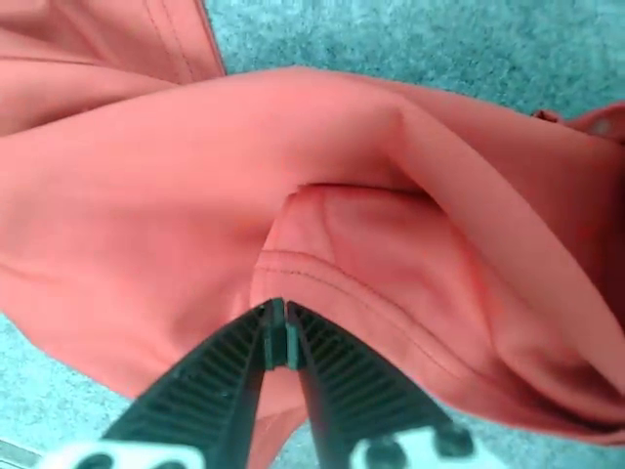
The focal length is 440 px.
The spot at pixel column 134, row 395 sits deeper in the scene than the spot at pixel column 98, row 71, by 2.9 cm.
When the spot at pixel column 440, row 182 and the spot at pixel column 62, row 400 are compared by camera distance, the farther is the spot at pixel column 62, row 400.
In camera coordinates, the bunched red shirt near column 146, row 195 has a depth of 13.8 cm.
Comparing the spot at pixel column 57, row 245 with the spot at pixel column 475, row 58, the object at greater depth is the spot at pixel column 475, row 58.
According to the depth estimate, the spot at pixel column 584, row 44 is 15.6 cm from the camera.
